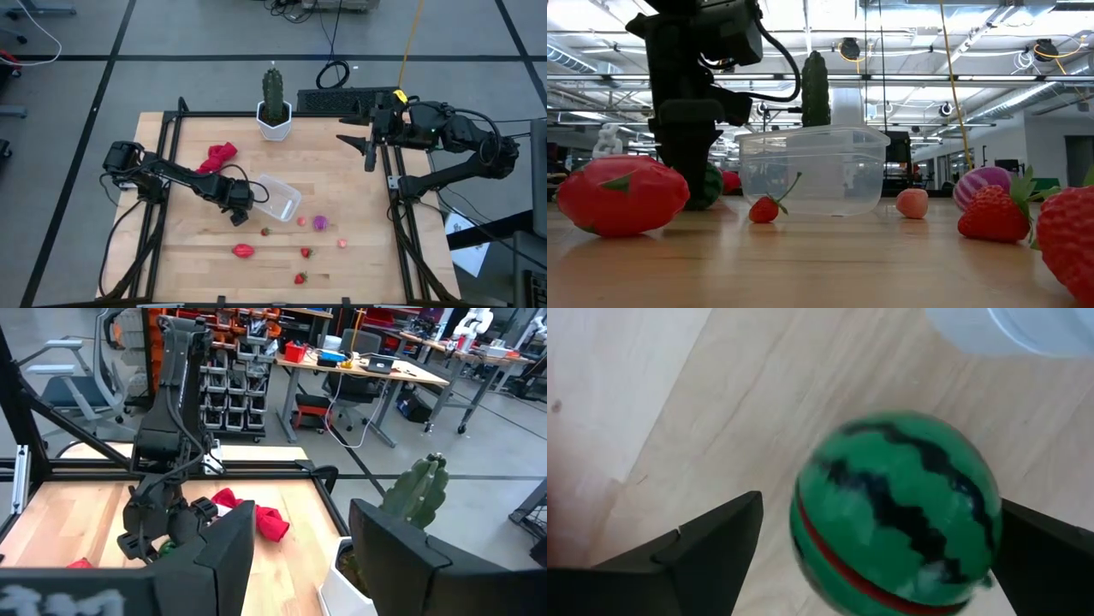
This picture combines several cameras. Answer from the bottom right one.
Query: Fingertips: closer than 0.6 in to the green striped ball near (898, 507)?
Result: no
